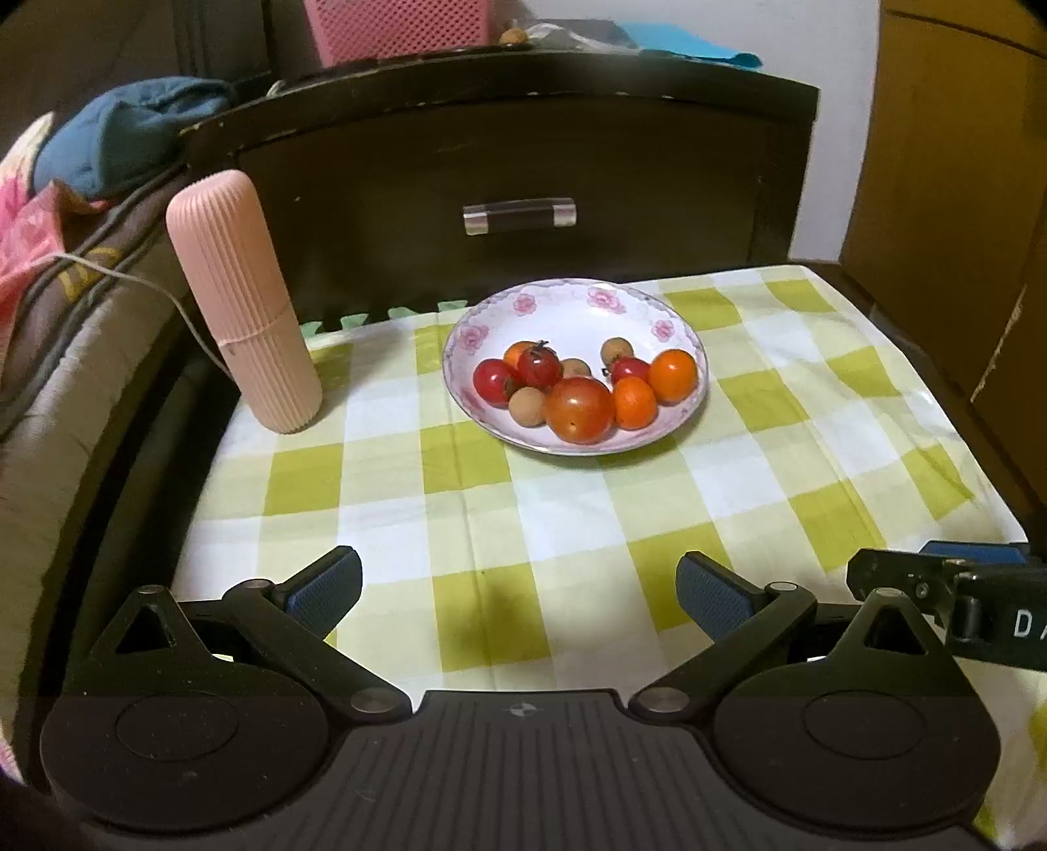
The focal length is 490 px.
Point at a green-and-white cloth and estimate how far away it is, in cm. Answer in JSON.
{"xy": [510, 568], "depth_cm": 26.7}
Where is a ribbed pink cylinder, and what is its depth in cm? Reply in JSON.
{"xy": [216, 222], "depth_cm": 21.0}
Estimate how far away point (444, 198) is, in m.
0.362
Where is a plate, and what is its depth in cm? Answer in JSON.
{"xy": [576, 314], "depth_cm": 39.2}
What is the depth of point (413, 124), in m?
0.312
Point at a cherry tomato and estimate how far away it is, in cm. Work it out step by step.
Pixel: (580, 406)
Edge pixels: (544, 410), (614, 410)
Span in pixels = 614 − 544 = 70 px
Actual span ≈ 4.3 cm
Depth = focal length × actual span / span in pixels = 490 × 4.3 / 70 = 30.1 cm
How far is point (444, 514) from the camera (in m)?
0.292
